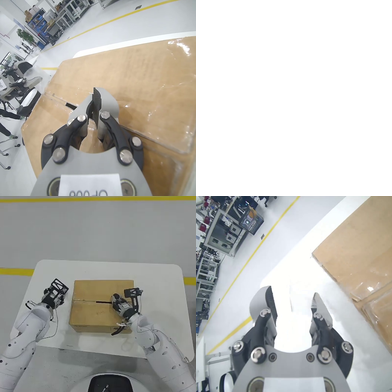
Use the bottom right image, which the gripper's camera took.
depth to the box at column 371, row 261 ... 0.11 meters
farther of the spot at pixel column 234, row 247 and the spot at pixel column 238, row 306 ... the spot at pixel column 234, row 247
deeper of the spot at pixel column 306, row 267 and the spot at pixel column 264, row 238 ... the spot at pixel column 264, row 238
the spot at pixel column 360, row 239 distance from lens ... 0.12 meters
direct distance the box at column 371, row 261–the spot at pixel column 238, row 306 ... 2.43 meters
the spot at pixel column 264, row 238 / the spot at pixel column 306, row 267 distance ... 2.08 meters
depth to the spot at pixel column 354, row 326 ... 0.24 meters
